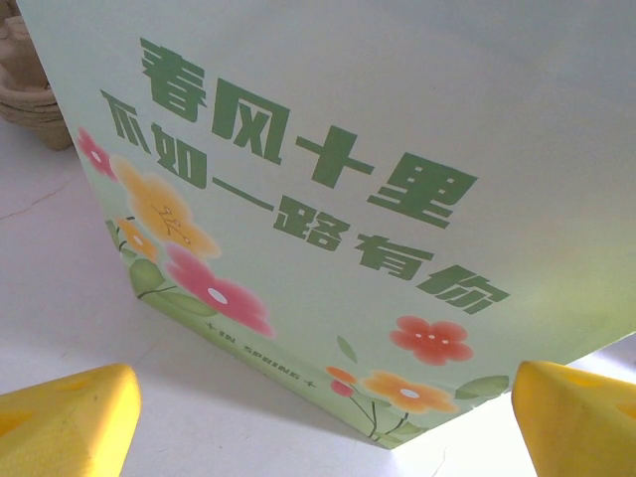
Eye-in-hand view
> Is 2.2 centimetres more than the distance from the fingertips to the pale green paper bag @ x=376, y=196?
no
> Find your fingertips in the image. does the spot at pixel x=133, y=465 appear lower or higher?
lower
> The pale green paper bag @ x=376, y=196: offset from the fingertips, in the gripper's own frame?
1.3 centimetres right; 3.9 centimetres up; 2.4 centimetres forward
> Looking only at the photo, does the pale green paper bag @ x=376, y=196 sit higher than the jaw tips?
yes
